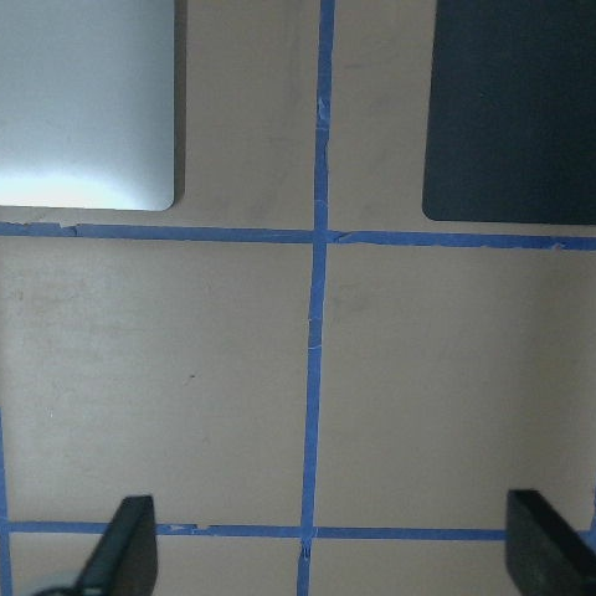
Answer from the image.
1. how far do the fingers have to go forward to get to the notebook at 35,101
25.8 cm
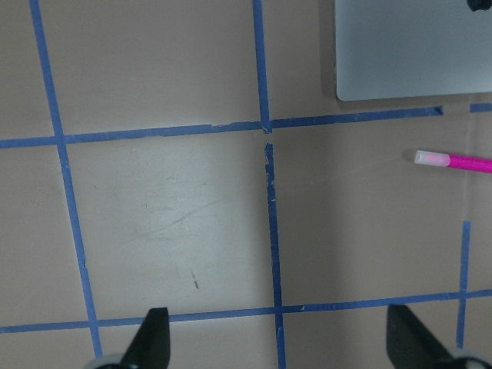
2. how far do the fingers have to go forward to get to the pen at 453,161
26.6 cm
